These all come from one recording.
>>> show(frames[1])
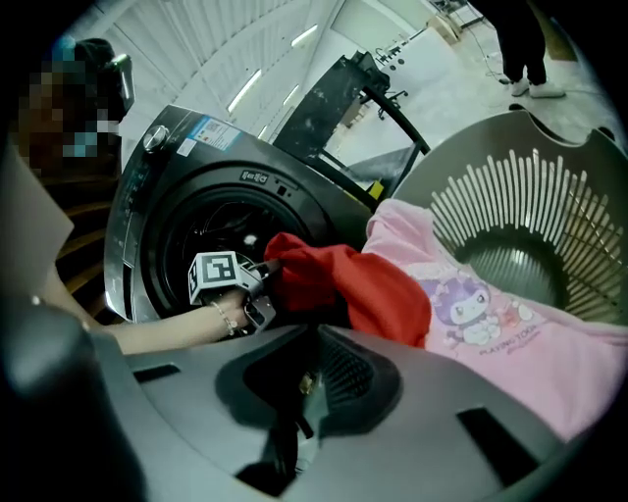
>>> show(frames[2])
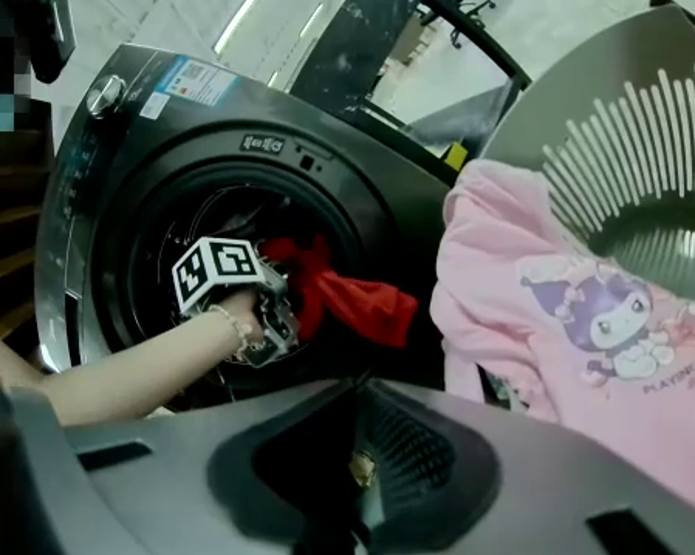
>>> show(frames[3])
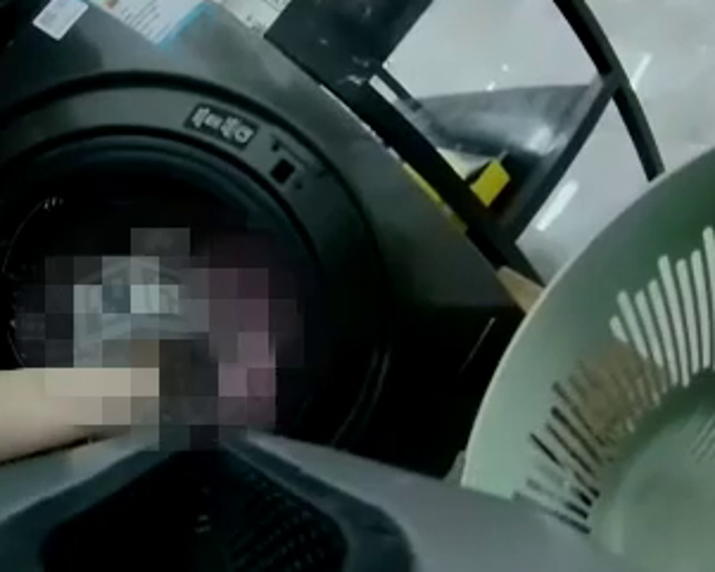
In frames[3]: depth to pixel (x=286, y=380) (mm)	367
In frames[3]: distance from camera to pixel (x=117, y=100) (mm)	213
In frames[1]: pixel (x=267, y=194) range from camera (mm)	303
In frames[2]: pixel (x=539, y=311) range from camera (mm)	158
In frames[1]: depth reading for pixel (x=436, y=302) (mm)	165
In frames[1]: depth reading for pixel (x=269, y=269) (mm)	286
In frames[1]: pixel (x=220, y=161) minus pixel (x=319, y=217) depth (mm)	-112
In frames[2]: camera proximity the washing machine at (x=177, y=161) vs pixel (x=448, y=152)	washing machine at (x=177, y=161)
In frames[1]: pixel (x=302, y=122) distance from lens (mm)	393
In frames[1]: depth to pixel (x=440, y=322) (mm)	149
